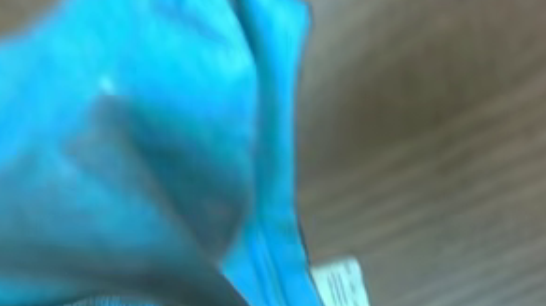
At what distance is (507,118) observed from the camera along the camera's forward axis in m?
0.248

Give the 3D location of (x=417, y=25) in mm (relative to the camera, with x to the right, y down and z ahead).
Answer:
(54, -48, 243)

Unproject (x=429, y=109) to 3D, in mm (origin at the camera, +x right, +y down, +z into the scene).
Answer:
(60, -17, 249)

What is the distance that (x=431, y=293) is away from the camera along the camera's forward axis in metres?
0.264

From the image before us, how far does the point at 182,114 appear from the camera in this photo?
0.814 feet

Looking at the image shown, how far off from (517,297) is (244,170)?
4.90 inches

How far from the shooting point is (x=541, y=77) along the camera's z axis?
9.62 inches

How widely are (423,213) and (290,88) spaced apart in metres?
0.075

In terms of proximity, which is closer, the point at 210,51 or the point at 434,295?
the point at 210,51

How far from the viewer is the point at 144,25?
24.2 centimetres

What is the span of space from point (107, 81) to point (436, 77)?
13.1cm

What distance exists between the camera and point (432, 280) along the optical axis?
26.3cm

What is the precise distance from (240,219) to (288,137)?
40mm

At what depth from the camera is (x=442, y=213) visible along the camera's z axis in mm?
257

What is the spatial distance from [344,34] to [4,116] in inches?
5.83

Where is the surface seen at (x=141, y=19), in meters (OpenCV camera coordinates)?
(-0.053, -0.053, 0.242)

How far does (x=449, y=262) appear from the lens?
26.1 centimetres

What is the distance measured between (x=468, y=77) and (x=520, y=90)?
0.020 metres

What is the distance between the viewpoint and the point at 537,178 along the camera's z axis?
252 millimetres
